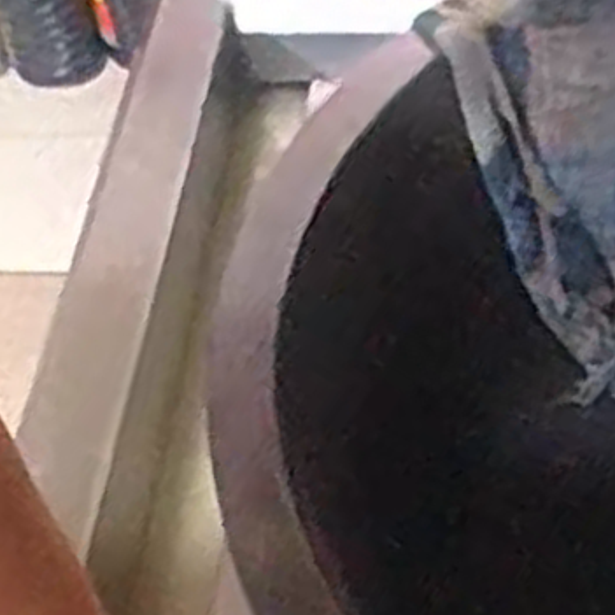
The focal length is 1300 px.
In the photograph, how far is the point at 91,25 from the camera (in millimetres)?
2120

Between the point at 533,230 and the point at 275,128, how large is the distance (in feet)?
0.89

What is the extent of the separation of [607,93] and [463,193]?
0.370ft

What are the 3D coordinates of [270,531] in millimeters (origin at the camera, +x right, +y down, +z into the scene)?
(-16, 97, 560)

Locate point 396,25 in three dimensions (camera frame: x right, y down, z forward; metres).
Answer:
(0.066, -0.203, 0.962)

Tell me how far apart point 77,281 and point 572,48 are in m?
0.34

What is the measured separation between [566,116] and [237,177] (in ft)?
0.97

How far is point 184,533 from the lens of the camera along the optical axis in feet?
2.62

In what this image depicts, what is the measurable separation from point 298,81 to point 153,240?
0.751ft

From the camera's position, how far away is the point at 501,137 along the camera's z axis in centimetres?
79.3

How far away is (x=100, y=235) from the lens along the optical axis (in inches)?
33.64

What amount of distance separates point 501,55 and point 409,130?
71mm

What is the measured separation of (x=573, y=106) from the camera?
2.715 feet

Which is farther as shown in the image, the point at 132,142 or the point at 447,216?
the point at 132,142

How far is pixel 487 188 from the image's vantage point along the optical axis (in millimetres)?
816

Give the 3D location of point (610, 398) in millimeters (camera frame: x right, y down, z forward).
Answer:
(213, 63, 901)

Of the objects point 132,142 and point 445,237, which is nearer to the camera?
point 445,237

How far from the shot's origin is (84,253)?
2.832 ft

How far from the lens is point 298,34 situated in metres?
1.01

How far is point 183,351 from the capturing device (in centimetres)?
82.5
